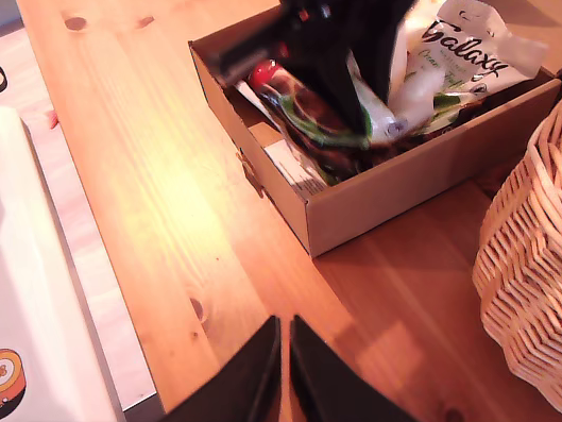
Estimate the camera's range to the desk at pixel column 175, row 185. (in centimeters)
Its depth is about 40.9 cm.
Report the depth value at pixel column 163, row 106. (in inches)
About 18.4 in.
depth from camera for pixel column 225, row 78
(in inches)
Roughly 10.8 in.
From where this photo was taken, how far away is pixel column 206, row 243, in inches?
It's 14.6 in away.
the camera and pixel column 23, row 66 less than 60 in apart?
no
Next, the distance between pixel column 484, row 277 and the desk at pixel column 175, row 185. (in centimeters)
The distance is about 25.3 cm.
